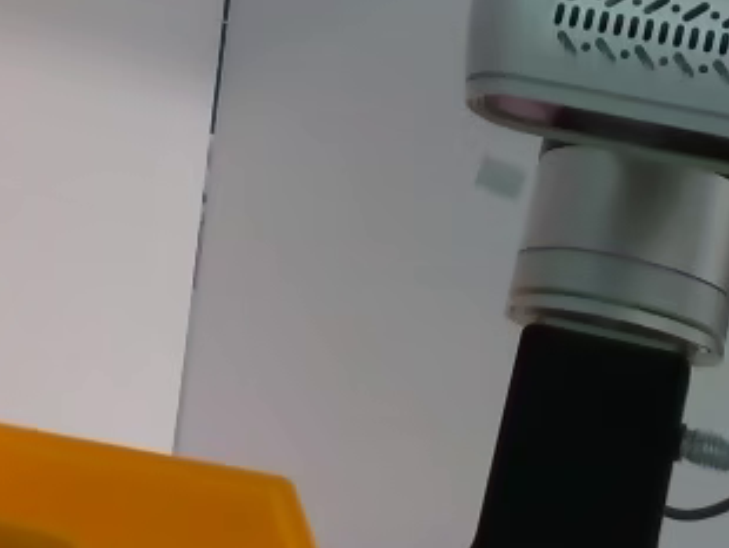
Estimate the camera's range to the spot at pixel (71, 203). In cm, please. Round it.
81
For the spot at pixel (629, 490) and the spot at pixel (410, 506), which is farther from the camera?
spot at pixel (410, 506)
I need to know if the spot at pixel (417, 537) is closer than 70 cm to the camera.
No
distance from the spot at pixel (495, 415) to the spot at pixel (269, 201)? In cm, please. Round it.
20
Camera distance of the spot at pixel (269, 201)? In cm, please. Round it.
95
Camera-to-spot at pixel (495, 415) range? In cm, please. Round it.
90
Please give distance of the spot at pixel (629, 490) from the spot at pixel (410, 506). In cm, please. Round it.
56
